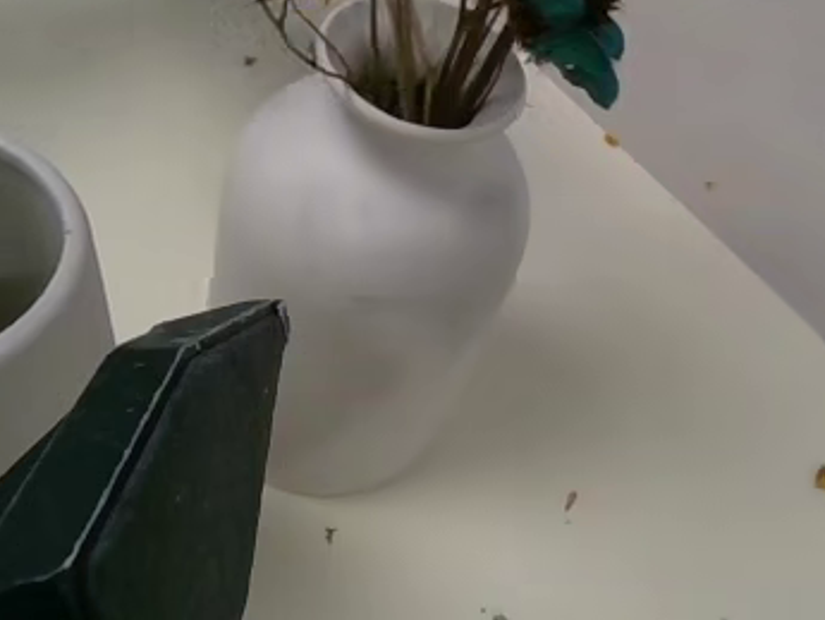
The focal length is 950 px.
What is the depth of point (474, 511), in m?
0.299
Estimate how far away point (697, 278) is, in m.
0.405
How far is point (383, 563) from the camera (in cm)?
27.8
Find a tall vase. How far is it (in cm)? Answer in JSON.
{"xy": [376, 221], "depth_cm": 21.3}
